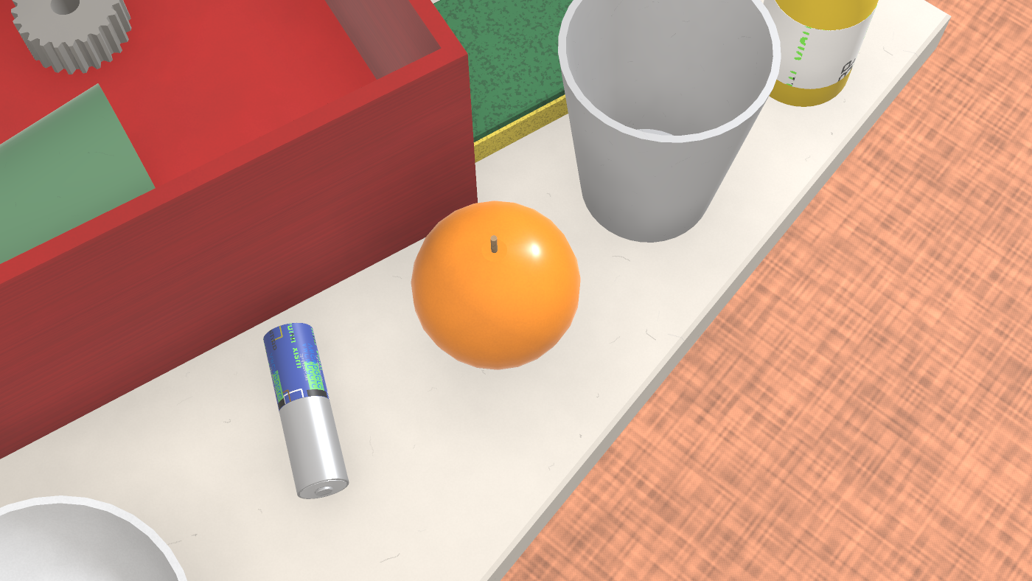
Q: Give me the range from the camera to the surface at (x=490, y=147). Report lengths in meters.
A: 0.600 metres
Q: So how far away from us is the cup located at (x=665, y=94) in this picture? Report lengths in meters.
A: 0.586 metres
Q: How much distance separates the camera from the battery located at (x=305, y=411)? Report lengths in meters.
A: 0.534 metres
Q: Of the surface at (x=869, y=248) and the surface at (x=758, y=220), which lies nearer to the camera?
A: the surface at (x=758, y=220)
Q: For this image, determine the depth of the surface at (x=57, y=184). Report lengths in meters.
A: 0.518 metres
